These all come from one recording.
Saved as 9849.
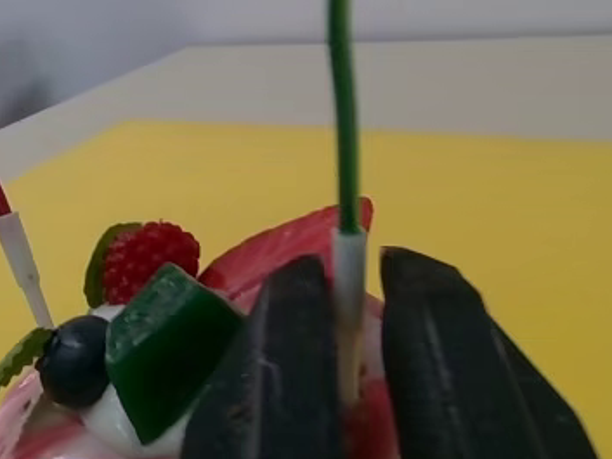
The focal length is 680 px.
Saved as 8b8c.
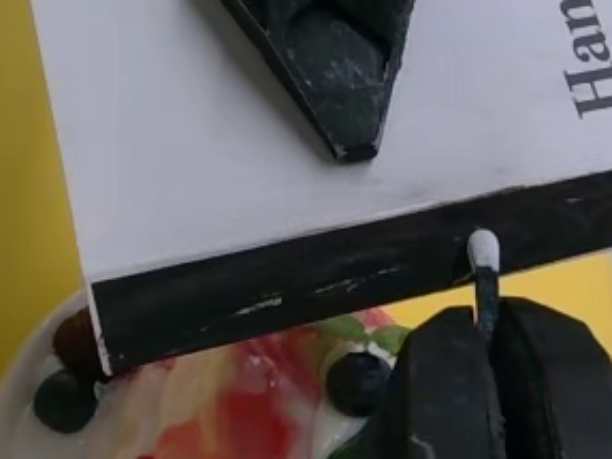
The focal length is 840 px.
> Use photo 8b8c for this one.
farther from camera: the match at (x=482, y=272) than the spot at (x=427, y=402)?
Yes
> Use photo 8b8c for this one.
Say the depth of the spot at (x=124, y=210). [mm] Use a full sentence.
Relative to the camera, the spot at (x=124, y=210) sits at a depth of 103 mm.
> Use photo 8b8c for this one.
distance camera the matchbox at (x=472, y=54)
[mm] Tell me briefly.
The depth of the matchbox at (x=472, y=54) is 111 mm.
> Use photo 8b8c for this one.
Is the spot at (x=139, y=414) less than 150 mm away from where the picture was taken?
No
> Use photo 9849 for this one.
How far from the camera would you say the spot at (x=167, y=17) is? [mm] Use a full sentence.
The estimated depth of the spot at (x=167, y=17) from the camera is 873 mm.
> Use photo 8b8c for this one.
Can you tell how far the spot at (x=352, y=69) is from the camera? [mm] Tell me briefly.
The spot at (x=352, y=69) is at a depth of 105 mm.
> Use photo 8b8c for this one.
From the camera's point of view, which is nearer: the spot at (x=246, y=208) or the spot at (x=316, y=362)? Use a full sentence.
Between the spot at (x=246, y=208) and the spot at (x=316, y=362), the one closer to the camera is the spot at (x=246, y=208).
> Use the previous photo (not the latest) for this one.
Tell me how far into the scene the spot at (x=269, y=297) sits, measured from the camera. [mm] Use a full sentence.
Looking through the camera, the spot at (x=269, y=297) is about 89 mm away.
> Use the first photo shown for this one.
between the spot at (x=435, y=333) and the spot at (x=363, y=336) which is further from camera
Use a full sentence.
Measured from the camera, the farther of the spot at (x=435, y=333) and the spot at (x=363, y=336) is the spot at (x=363, y=336).
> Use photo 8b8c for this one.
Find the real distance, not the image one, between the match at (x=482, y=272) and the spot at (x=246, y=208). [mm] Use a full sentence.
A straight line from the match at (x=482, y=272) to the spot at (x=246, y=208) would be 31 mm long.
